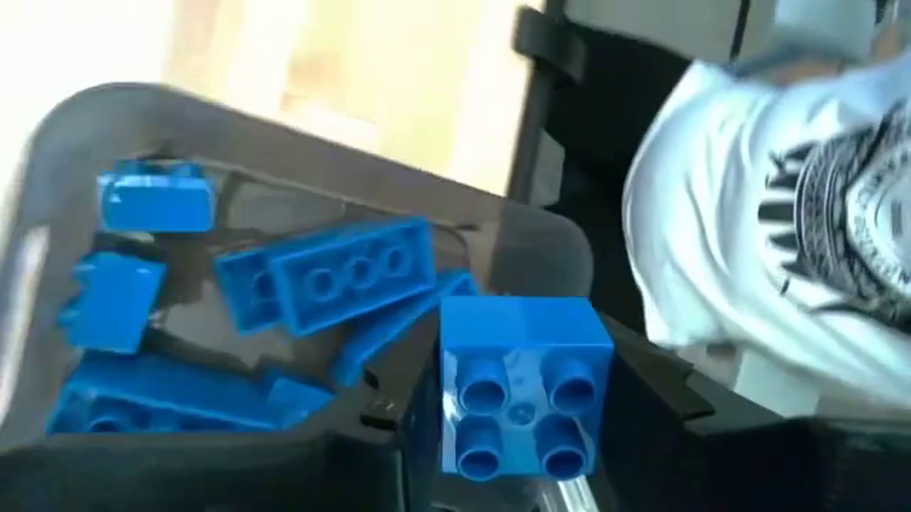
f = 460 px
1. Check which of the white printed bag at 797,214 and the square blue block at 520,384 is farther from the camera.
the white printed bag
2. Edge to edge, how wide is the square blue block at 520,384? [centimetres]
3.0 centimetres
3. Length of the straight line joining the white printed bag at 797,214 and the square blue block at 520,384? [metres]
0.553 metres
